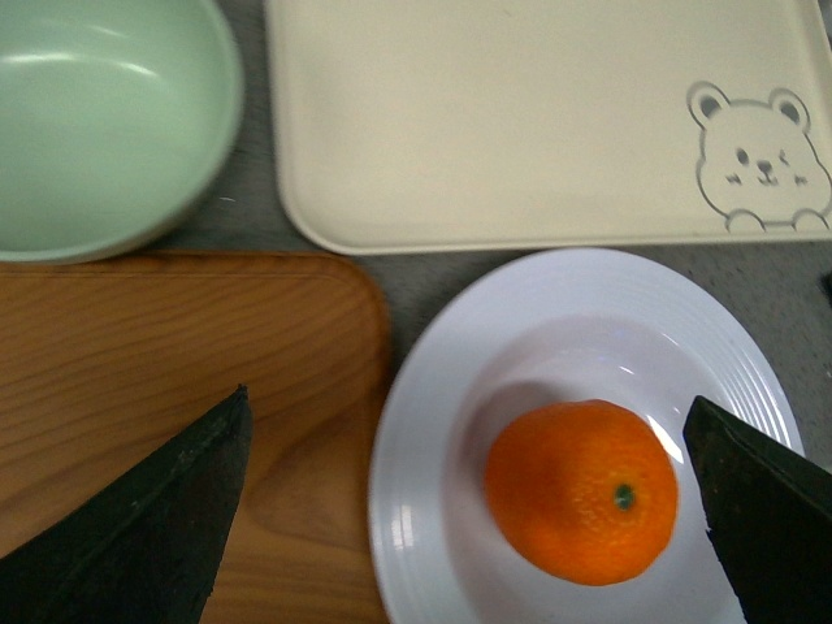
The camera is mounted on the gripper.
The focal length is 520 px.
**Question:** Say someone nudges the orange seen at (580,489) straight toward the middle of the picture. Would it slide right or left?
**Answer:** Left.

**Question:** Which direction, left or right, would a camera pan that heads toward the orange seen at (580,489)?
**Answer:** Right.

